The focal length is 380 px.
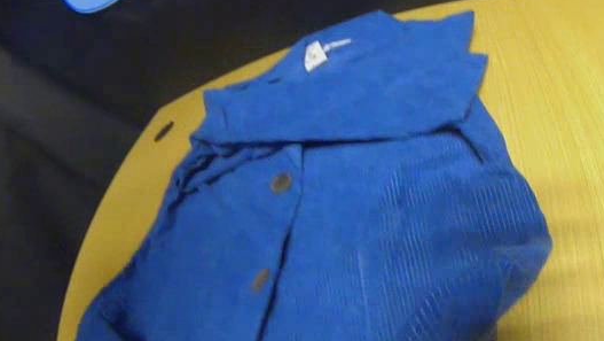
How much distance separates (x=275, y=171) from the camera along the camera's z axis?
35.9 centimetres

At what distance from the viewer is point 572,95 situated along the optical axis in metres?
0.252

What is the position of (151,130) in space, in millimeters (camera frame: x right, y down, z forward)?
(-355, -114, 796)

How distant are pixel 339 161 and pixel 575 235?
204 mm

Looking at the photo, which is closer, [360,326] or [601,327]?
[601,327]

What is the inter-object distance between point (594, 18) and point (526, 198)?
358mm

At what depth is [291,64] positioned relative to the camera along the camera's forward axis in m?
0.571

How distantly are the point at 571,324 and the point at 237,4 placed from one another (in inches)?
27.29

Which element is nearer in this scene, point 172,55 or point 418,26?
point 418,26

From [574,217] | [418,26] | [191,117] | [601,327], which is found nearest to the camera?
[601,327]

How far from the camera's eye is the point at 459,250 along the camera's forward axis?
19.6 cm

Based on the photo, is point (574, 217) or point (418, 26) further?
point (418, 26)

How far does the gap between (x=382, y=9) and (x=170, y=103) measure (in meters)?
0.544

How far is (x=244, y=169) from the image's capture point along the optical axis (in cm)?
39.6

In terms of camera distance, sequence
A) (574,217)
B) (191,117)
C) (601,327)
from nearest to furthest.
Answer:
(601,327), (574,217), (191,117)

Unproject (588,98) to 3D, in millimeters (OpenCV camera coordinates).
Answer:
(233, -84, 241)

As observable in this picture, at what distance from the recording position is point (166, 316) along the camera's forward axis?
0.304 m

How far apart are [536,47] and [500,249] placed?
292 millimetres

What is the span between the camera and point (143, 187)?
0.570 meters

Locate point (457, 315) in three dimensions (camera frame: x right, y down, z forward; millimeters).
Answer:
(77, 85, 163)

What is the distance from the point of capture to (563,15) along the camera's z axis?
0.361m

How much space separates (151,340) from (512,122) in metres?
0.389

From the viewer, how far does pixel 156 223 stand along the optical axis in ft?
1.363
